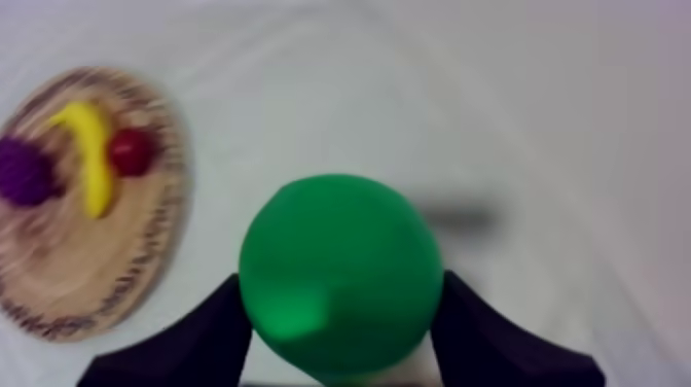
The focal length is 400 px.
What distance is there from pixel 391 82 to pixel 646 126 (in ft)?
1.06

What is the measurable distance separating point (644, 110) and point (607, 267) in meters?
0.21

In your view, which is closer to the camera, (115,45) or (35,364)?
(35,364)

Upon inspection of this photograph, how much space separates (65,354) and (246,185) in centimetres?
26.7

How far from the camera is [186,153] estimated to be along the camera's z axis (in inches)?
13.86

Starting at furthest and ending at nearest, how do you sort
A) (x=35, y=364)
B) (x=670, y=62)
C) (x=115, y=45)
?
(x=670, y=62), (x=115, y=45), (x=35, y=364)

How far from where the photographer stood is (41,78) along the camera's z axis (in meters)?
0.37

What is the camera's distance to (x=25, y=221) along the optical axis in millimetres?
333

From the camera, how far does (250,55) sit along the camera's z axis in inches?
15.32

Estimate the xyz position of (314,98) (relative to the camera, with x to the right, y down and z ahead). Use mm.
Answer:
(-42, -94, 381)

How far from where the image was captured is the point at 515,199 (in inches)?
14.54

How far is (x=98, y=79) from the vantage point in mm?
368

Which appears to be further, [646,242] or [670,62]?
[670,62]

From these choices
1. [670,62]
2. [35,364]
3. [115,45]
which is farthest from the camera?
[670,62]

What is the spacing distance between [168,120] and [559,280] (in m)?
0.42

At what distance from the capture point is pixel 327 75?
38.8cm

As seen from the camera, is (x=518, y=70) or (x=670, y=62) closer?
(x=518, y=70)

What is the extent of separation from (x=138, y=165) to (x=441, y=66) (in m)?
0.31

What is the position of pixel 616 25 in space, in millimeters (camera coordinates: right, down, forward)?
(353, -231, 425)

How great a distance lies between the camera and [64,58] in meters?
0.38

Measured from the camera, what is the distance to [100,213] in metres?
0.33

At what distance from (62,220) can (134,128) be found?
138 millimetres

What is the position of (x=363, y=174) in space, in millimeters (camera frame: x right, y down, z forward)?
(6, -19, 367)
